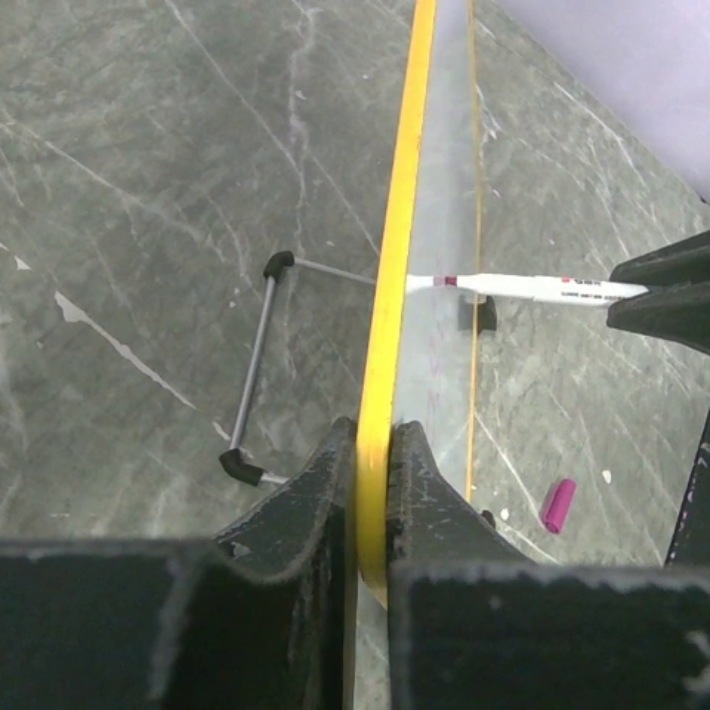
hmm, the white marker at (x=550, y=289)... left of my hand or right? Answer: right
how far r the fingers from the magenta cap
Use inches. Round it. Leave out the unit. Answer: 13
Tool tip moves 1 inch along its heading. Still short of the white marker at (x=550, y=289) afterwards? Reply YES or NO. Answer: YES
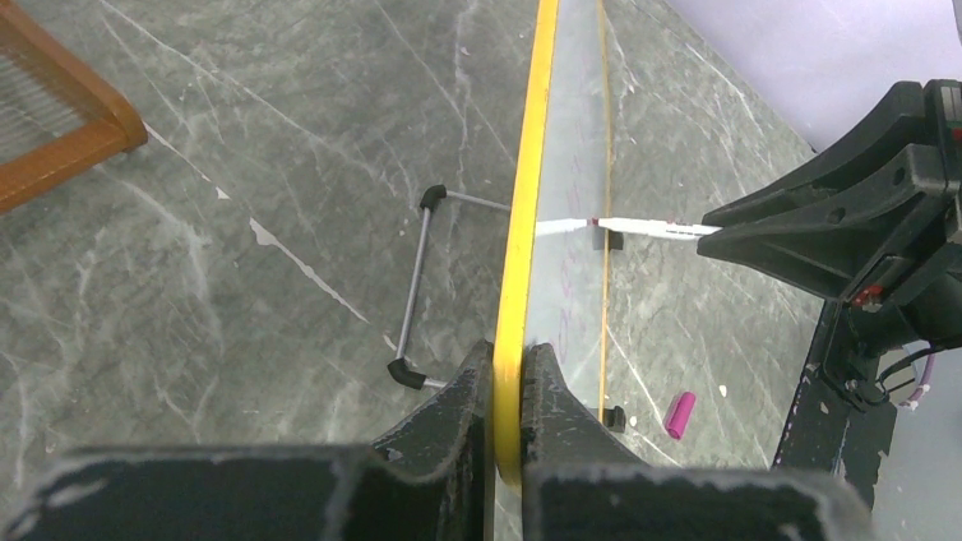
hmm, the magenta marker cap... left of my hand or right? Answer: right
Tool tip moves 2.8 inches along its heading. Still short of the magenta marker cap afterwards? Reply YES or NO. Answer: YES
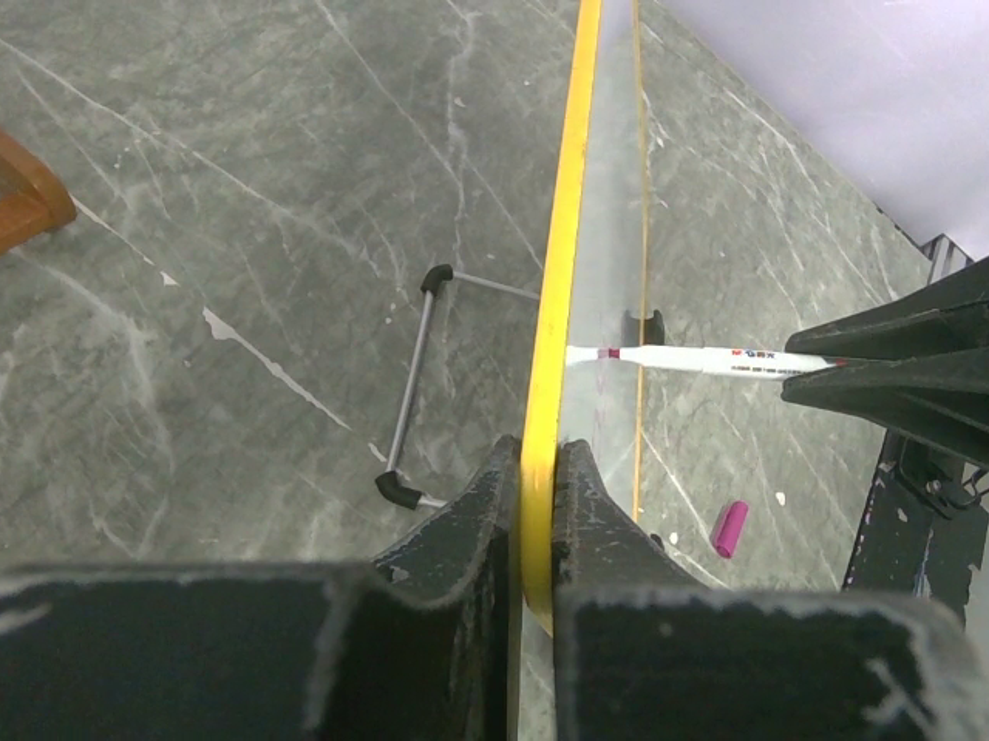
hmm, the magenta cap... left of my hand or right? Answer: right
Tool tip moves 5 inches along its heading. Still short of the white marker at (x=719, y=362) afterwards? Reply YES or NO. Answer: NO
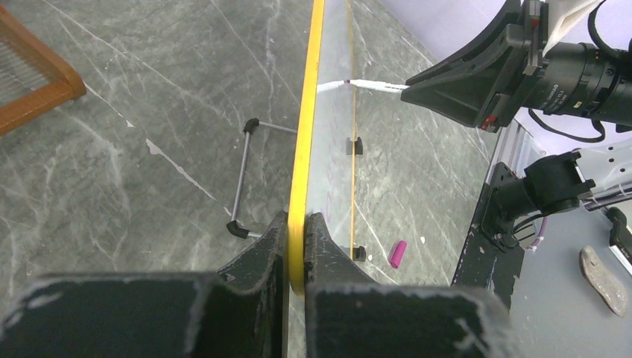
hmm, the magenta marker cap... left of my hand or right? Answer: right
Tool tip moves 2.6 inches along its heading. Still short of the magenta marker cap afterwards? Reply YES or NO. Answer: YES
